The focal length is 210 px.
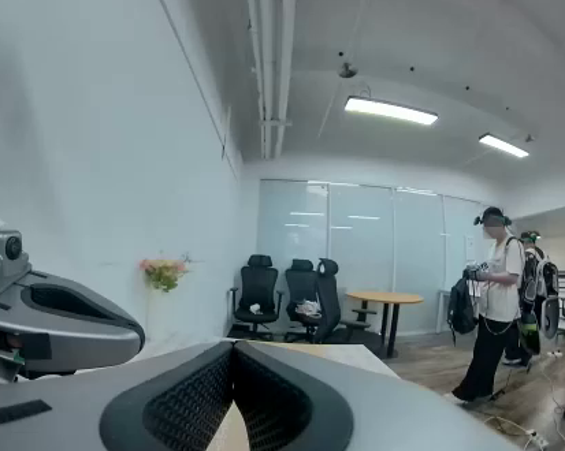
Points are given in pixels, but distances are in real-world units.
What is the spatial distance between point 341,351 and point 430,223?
10.579 feet

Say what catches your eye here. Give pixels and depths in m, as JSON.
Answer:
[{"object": "round table", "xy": [387, 297], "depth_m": 2.345}]

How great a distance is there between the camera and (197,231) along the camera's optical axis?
1173 millimetres

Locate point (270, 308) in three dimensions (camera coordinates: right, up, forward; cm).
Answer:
(-12.7, -98.1, 234.3)

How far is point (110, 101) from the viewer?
40.5cm

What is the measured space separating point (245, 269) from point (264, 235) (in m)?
0.525

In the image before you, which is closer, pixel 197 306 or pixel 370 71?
pixel 197 306

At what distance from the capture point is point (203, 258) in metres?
1.281

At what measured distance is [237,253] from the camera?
101.76 inches

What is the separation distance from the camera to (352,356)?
70.3 cm

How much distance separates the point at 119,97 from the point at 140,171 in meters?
0.249

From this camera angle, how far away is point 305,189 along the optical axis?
290.0cm

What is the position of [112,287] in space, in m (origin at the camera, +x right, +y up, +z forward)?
(-0.474, -0.176, 0.448)

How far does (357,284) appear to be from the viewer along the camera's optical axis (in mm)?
2799

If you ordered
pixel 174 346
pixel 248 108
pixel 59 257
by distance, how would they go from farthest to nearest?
pixel 248 108 → pixel 174 346 → pixel 59 257

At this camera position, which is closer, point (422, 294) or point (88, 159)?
point (88, 159)

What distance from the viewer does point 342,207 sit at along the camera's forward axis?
9.659 ft

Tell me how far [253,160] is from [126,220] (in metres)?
2.444
